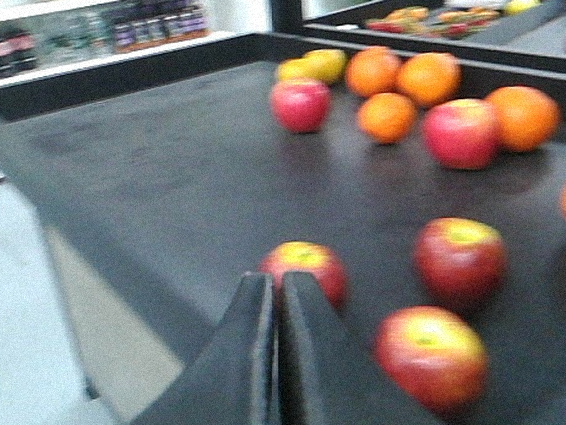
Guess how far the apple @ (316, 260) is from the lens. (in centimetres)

50 centimeters

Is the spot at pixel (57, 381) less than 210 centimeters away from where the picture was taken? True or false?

True

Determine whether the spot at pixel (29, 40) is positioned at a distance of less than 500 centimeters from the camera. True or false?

True

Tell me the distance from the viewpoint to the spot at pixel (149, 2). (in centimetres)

305 centimeters

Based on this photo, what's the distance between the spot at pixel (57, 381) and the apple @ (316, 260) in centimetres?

122 centimeters

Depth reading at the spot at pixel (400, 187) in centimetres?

78 centimeters

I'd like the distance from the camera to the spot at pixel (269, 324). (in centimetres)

10 centimeters

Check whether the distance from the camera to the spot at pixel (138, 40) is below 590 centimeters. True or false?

True

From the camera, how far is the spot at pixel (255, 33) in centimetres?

148 centimeters

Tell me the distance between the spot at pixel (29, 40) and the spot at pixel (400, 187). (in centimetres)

249 centimeters

